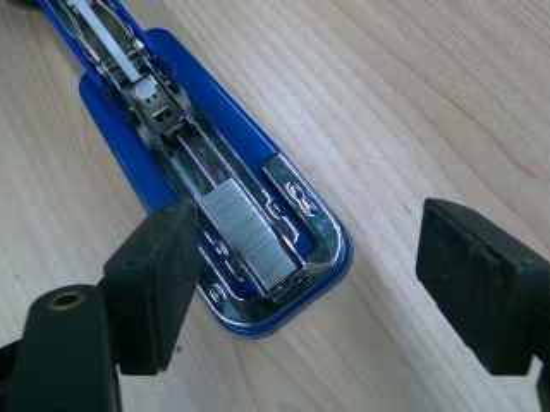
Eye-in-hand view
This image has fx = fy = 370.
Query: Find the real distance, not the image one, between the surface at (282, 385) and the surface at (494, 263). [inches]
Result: 3.7 in
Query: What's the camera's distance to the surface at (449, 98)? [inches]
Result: 6.1 in
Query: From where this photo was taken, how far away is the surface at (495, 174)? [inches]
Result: 5.7 in
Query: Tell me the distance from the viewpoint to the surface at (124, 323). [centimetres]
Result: 6.9 cm
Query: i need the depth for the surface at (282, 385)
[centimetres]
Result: 13.4 cm
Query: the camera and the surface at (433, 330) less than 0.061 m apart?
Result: Nope
